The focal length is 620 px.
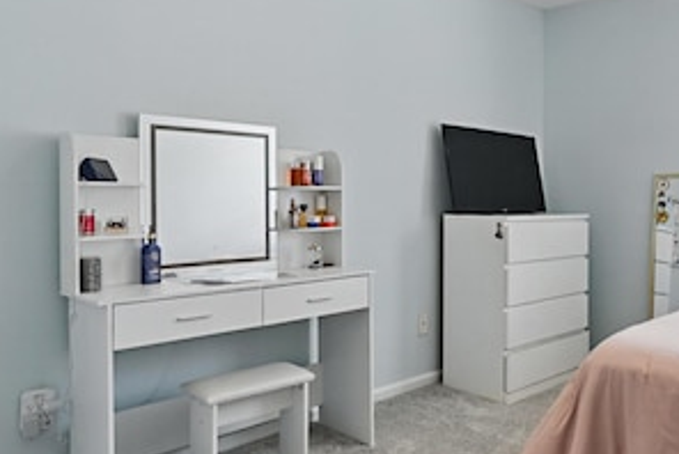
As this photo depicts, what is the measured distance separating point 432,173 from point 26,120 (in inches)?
81.4

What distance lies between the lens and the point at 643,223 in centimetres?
376

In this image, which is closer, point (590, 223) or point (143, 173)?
point (143, 173)

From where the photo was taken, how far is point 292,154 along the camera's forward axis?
10.2ft

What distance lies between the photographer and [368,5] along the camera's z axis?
11.0 ft

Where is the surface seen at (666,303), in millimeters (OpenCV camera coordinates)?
(2062, 489, 3589)

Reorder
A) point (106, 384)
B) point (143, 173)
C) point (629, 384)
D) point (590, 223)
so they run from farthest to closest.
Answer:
1. point (590, 223)
2. point (143, 173)
3. point (106, 384)
4. point (629, 384)

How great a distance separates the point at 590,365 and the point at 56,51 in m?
2.19

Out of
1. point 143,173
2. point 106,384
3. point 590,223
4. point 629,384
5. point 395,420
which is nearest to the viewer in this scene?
point 629,384

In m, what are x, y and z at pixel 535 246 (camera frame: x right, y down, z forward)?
(1.15, 0.11, 3.45)

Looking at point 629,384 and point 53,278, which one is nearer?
point 629,384

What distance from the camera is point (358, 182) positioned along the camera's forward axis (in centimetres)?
340

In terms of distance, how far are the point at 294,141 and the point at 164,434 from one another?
140 centimetres

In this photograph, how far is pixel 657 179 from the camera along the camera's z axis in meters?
3.66

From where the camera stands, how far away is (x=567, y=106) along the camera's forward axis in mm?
4190

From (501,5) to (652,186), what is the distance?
1592 millimetres

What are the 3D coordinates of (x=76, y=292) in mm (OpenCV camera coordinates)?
(-883, 222, 2453)

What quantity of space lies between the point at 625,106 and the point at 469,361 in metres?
1.97

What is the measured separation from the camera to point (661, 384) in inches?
63.0

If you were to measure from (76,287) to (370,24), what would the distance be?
6.34 feet

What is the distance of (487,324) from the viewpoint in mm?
3430

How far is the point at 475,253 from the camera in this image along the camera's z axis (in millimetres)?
3494

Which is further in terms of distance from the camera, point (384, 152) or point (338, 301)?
point (384, 152)
